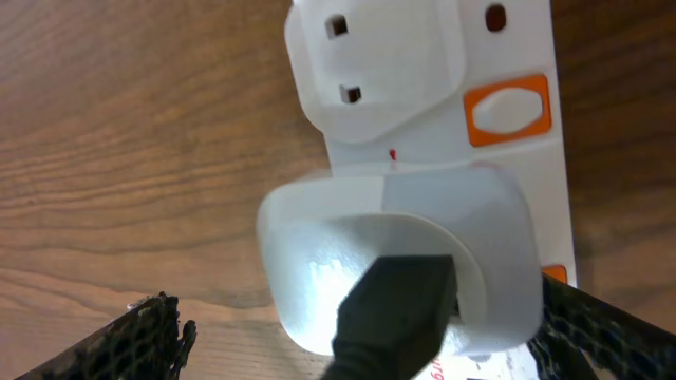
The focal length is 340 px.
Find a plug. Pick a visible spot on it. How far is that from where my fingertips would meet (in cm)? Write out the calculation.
Where the fingertips would meet: pixel (334, 314), depth ≈ 9.5 cm
Plug: pixel (376, 49), depth ≈ 9.2 cm
Ahead = object depth - fingertip depth = 9.2 - 9.5 = -0.3 cm
Right of the fingertips ≈ 1.1 cm
Down from the fingertips ≈ -7.2 cm
Distance = sqrt(ahead^2 + right^2 + down^2) = sqrt((-0.3)^2 + 1.1^2 + (-7.2)^2) = 7.3 cm
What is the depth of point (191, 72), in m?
0.153
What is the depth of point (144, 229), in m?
0.194
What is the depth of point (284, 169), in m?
0.149
